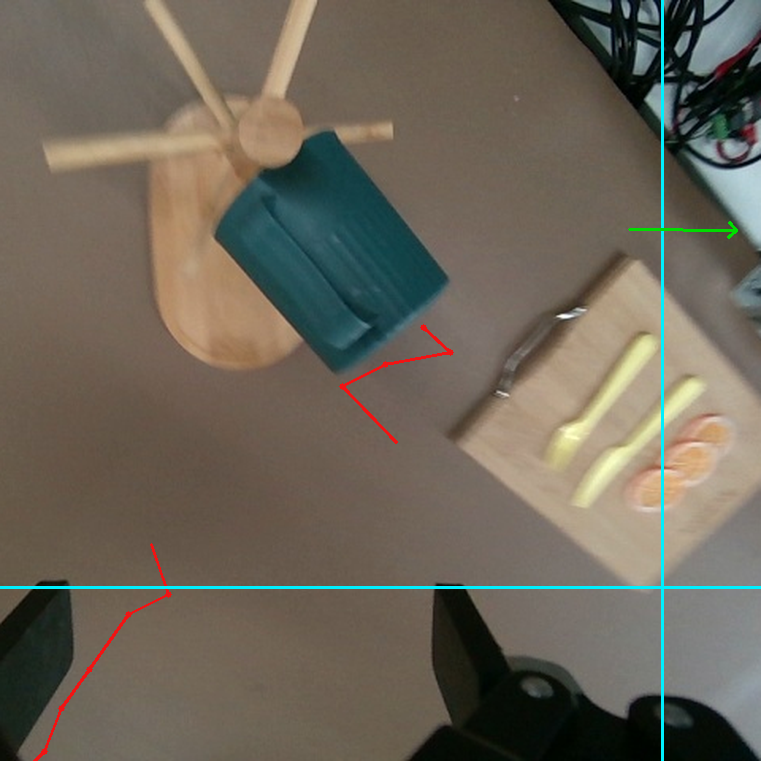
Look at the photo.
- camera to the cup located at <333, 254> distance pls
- 27.3cm.
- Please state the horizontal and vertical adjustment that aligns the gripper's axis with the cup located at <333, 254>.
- Move the gripper 2.9cm to the right and 11.1cm up.
